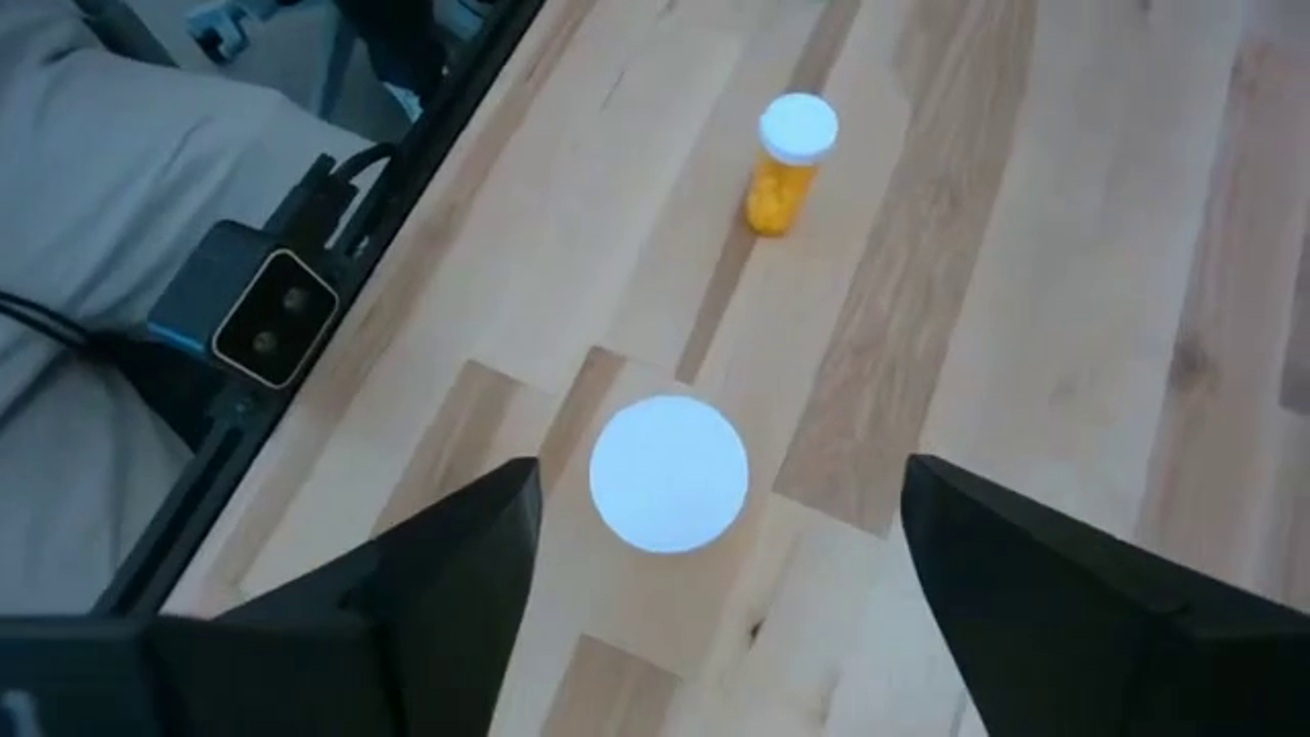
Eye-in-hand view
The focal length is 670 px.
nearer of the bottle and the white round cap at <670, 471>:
The white round cap.
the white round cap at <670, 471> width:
4.5 centimetres.
